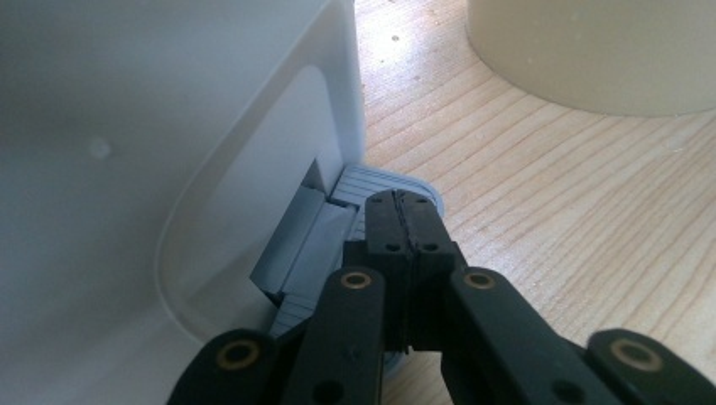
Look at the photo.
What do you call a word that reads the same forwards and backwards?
A palindrome

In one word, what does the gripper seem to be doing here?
Pressing

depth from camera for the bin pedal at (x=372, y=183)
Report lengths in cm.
approx. 12 centimetres

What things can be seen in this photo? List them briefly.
Black gripper, white plastic container, grey ridged pedal-like part, cream rounded object, wooden surface

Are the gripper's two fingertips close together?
Yes, they're nearly touching

